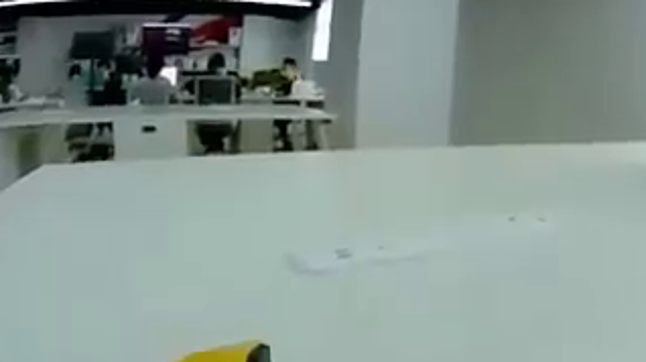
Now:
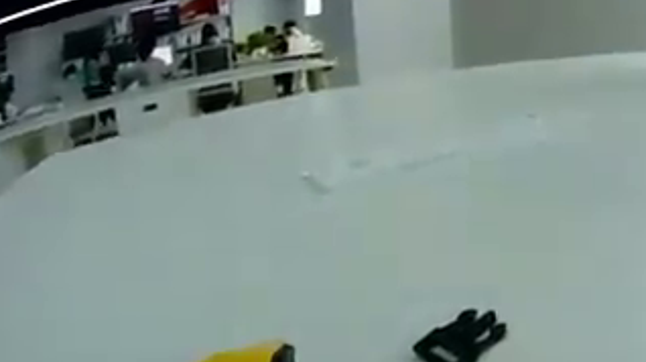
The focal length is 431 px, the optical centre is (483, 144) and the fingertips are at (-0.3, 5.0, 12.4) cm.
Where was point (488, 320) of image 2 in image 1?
out of view
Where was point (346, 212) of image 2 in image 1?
[325, 297]
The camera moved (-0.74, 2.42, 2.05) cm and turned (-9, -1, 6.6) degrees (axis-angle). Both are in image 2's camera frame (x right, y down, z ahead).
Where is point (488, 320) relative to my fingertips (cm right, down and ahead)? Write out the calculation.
Same point in image 1: out of view, so can't triangulate
Estimated depth: about 13.8 cm
Right of the camera: about 0.2 cm
Down from the camera: about 6.0 cm
From the fingertips = (right, down, depth) - fingertips = (0.2, 6.0, 13.8) - (-0.3, 5.0, 12.4) = (0.5, 1.0, 1.4) cm
Would closing now pinch that exact spot? maybe
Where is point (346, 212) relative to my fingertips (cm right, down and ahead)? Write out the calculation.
Same point in image 1: (325, 297)
Lens distortion: too large to triangulate
Estimated depth: about 24.1 cm
Right of the camera: about -8.0 cm
Down from the camera: about 4.0 cm
From the fingertips = (right, down, depth) - fingertips = (-8.0, 4.0, 24.1) - (-0.3, 5.0, 12.4) = (-7.7, -1.0, 11.7) cm
Would closing now pinch that exact spot? no
